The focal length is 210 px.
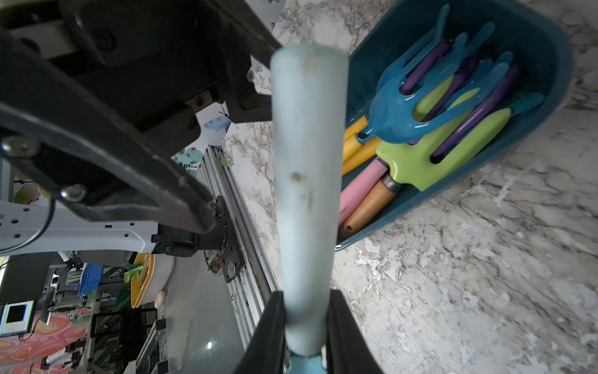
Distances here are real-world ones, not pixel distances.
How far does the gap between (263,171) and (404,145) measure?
0.292m

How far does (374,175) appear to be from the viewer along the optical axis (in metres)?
0.228

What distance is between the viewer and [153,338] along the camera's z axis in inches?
27.94

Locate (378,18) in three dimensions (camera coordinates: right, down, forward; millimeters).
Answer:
(110, -220, 294)

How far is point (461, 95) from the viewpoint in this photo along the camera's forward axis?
18.3cm

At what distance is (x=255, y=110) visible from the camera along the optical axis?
0.127m

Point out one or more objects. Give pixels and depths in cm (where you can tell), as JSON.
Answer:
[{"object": "green trowel", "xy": [426, 153], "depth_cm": 20.2}, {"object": "pale blue handle", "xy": [307, 162]}, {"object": "storage box", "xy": [550, 48]}]

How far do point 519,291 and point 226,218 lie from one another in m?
0.484

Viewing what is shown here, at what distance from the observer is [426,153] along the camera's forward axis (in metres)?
0.202

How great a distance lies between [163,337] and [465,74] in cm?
95.7

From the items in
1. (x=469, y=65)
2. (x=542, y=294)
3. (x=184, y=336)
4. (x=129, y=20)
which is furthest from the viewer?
(x=184, y=336)

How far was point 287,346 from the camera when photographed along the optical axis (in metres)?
0.082

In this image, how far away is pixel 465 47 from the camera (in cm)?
18.7

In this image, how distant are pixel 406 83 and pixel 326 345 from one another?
22.2 centimetres

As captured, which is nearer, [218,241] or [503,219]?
[503,219]

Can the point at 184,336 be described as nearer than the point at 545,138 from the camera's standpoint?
No

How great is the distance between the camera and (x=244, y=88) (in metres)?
0.123

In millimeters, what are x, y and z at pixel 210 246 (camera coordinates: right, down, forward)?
(-197, 123, 456)
